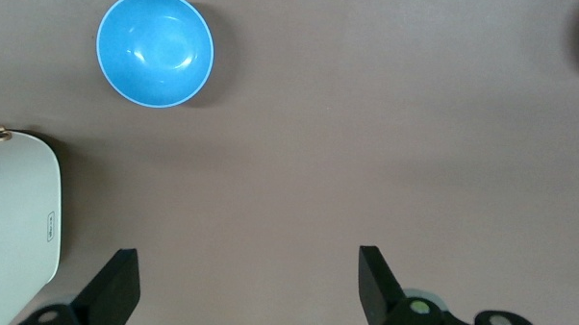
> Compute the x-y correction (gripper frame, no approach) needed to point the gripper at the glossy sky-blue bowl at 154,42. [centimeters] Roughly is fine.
14 cm left, 13 cm up
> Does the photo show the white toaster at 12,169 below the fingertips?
no
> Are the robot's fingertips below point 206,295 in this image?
no
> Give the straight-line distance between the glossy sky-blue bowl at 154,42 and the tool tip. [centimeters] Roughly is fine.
38 cm
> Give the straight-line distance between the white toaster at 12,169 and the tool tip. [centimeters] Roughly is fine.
39 cm
